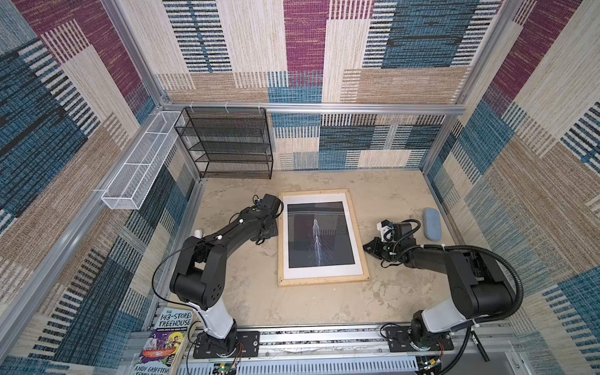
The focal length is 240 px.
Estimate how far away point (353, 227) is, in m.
1.01
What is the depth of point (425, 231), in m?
0.99
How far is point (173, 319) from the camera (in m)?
0.78
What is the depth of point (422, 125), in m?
1.08
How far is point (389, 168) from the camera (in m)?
1.28
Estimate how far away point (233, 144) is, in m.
1.14
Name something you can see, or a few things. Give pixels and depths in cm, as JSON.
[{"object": "white wire mesh basket", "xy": [130, 189], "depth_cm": 71.5}, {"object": "black wire shelf rack", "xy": [223, 142], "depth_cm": 112.8}, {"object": "colourful treehouse book", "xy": [171, 329], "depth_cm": 75.9}]
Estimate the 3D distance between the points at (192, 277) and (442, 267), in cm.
56.3
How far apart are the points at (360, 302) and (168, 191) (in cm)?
88.6
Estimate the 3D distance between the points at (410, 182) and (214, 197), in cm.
96.7
